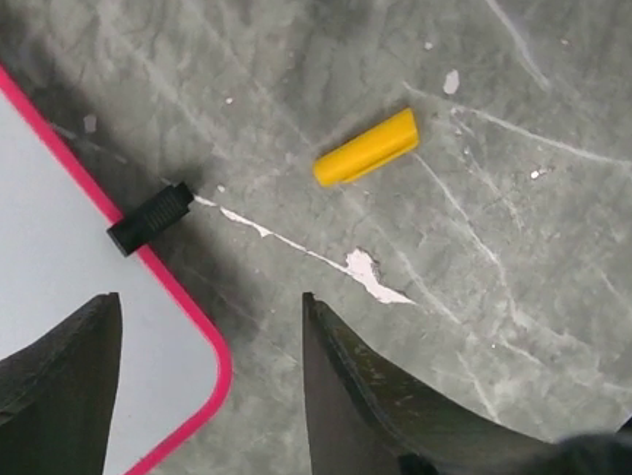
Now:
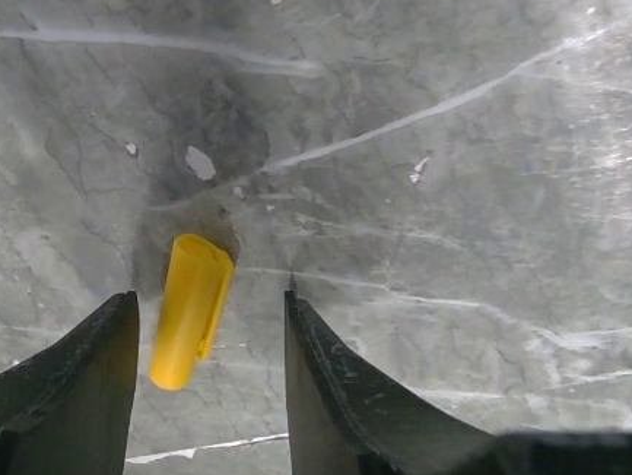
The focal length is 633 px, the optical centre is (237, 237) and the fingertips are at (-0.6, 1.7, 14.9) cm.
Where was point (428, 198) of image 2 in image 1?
[530, 190]
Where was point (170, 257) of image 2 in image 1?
[386, 116]
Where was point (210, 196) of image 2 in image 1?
[438, 102]
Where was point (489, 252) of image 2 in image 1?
[529, 240]
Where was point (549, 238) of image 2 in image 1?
[559, 254]
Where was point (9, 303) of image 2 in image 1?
[269, 64]
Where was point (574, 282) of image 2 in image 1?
[549, 286]
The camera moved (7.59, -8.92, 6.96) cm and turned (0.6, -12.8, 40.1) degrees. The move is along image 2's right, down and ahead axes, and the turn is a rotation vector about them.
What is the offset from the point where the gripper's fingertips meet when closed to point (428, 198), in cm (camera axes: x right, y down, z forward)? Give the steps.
Match in image 1: (530, 190)
Lens distortion: small
Without the rotation = (530, 190) rotated by (-0.6, 12.8, -40.1) degrees = (595, -61)
Shift in y = -61 - 198 = -259 px
Pixels from centre = -61 - 237 = -298 px
Depth = (focal length * move down - pixels from centre * move ahead) / shift = (633 * (-8.92) - (-298) * 6.96) / (-259) = (-5646.36 - (-2074.08)) / (-259) = -3572.28 / (-259) = 13.8 cm
Right of the camera = (x - centre x) * depth / focal length = (428 - 237) * 13.8 / 633 = 4.2 cm
Down from the camera = (y - centre y) * depth / focal length = (198 - 237) * 13.8 / 633 = -0.9 cm
Offset = (right, down, depth) - fingertips = (4.2, -0.9, 13.8) - (-0.6, 1.7, 14.9) = (4.8, -2.6, -1.1) cm
Between the fingers? no
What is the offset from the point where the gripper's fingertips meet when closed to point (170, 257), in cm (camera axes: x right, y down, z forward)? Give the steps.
Match in image 1: (386, 116)
Lens distortion: small
Without the rotation = (386, 116) rotated by (-0.6, 12.8, -40.1) degrees = (411, -6)
Shift in y = -6 - 257 = -263 px
Pixels from centre = -6 - 237 = -243 px
Depth = (focal length * move down - pixels from centre * move ahead) / shift = (633 * (-8.92) - (-243) * 6.96) / (-263) = (-5646.36 - (-1691.28)) / (-263) = -3955.08 / (-263) = 15.0 cm
Right of the camera = (x - centre x) * depth / focal length = (170 - 237) * 15.0 / 633 = -1.6 cm
Down from the camera = (y - centre y) * depth / focal length = (257 - 237) * 15.0 / 633 = 0.5 cm
Offset = (right, down, depth) - fingertips = (-1.6, 0.5, 15.0) - (-0.6, 1.7, 14.9) = (-1.0, -1.2, 0.1) cm
Between the fingers? maybe
